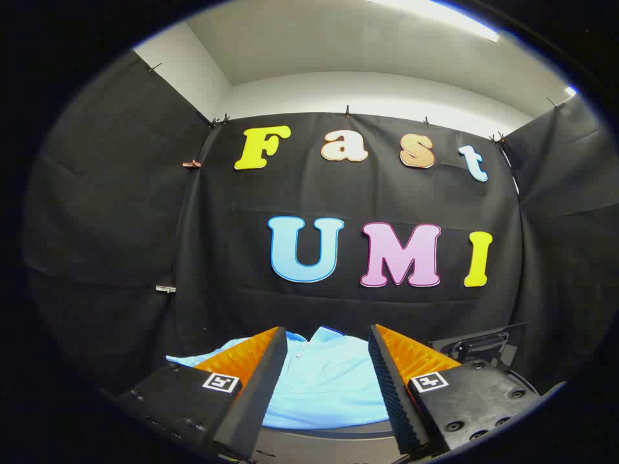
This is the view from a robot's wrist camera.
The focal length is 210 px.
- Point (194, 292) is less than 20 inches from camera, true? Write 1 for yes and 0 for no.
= 0
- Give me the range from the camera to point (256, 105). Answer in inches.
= 47.1
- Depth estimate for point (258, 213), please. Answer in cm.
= 96.4
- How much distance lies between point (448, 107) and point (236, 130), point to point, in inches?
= 60.9
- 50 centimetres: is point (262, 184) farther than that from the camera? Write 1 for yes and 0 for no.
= 1
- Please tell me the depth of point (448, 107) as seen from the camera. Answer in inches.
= 39.8
